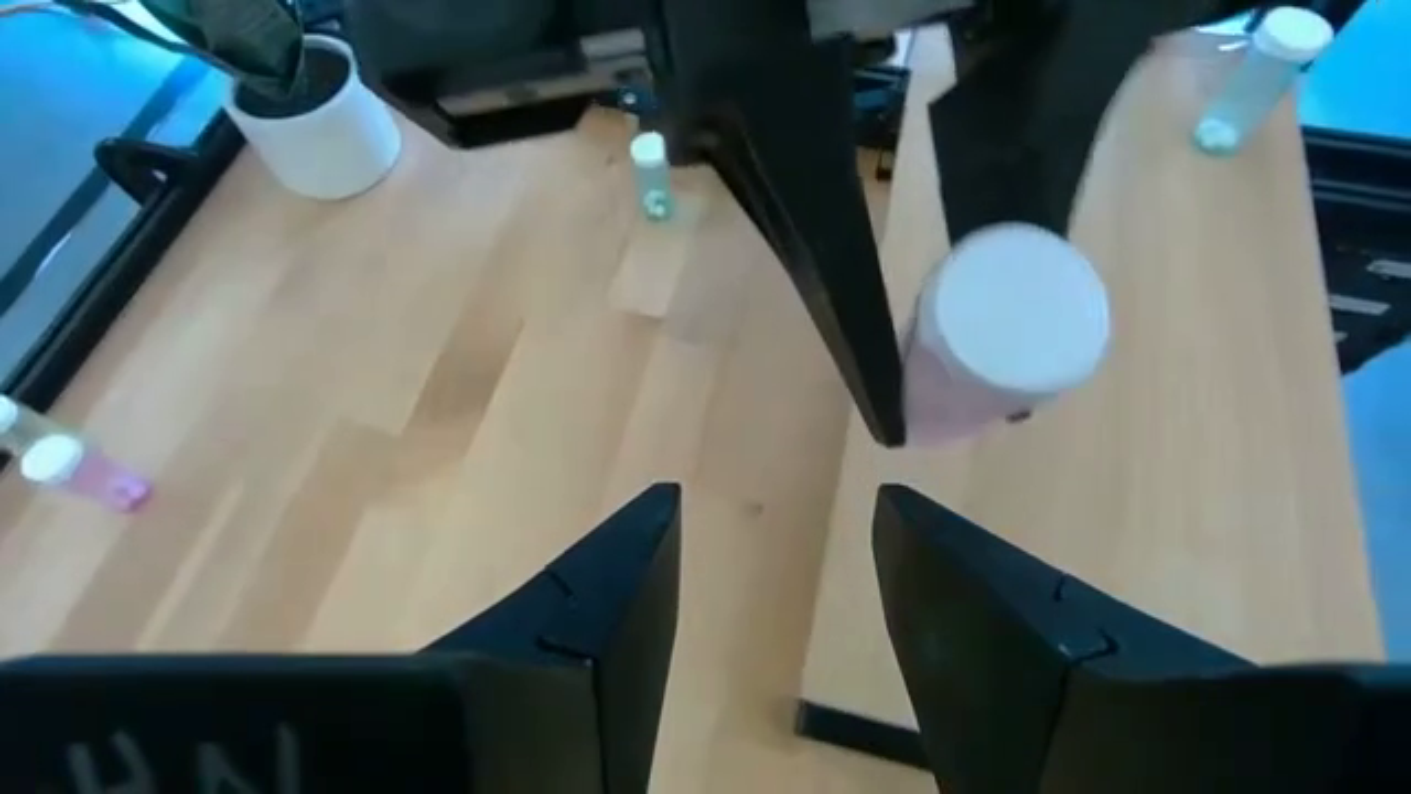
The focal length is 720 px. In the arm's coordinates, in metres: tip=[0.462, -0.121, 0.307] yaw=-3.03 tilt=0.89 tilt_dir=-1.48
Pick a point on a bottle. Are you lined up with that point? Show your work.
Bottle: at (1004, 331)
Spot straight below the gripper: (724, 741)
Gap right in the picture ≈ 0.035 m
Gap up in the picture ≈ 0.026 m
Picture right, in the arm's axes = (cos(yaw), sin(yaw)) = (cos(-3.03), sin(-3.03)) = (-0.994, -0.111)
Picture up, in the arm's axes = (-sin(yaw), cos(yaw)) = (0.111, -0.994)
Move = gap right × picture right + gap up × picture up = 0.035 × (-0.994, -0.111) + 0.026 × (0.111, -0.994) = (-0.032, -0.030) m
Target = tip + move = (0.462, -0.121) + (-0.032, -0.030) = (0.430, -0.151) m
Distance to move = √((-0.032)² + (-0.030)²) = 0.044 m
Lined up (within 0.02 m)? 0.044 ≥ 0.02, so no
